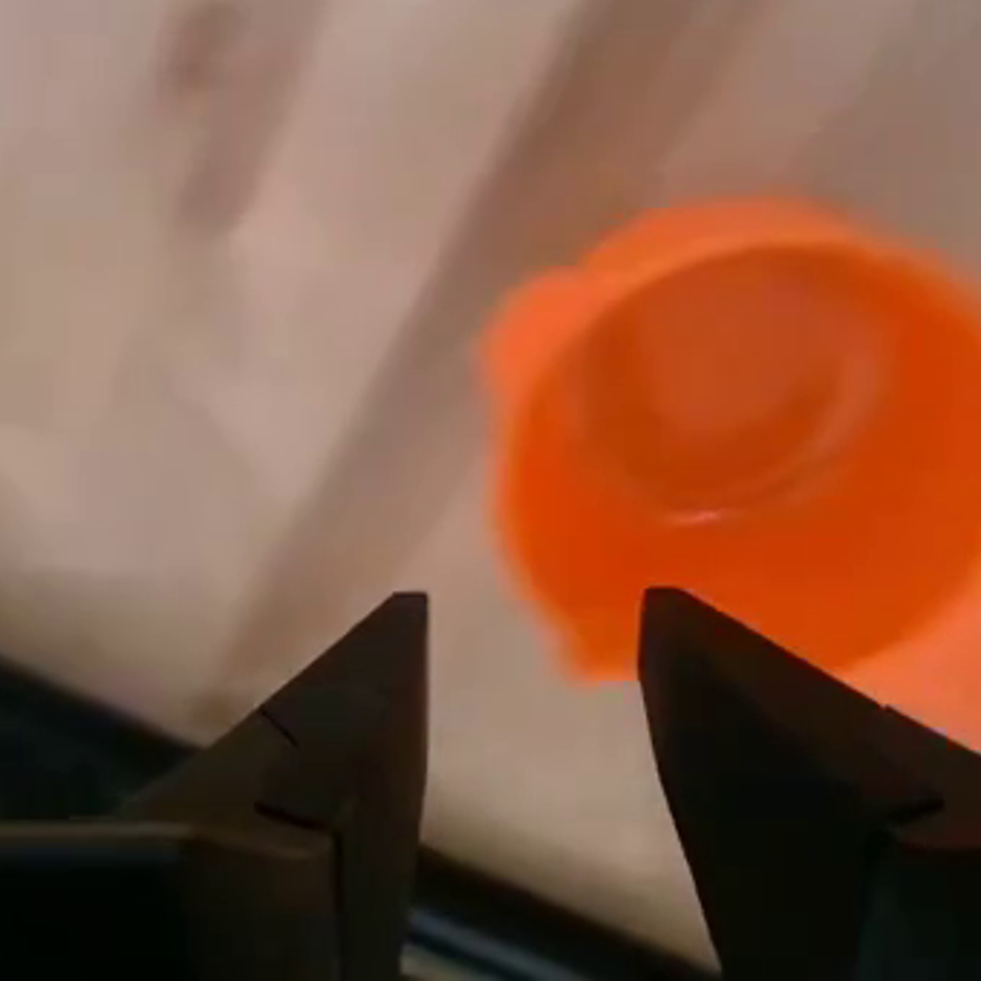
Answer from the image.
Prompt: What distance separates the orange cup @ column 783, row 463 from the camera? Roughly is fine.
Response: Roughly 18 centimetres from the viewpoint.

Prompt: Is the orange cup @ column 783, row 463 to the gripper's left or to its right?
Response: Right, that's it.

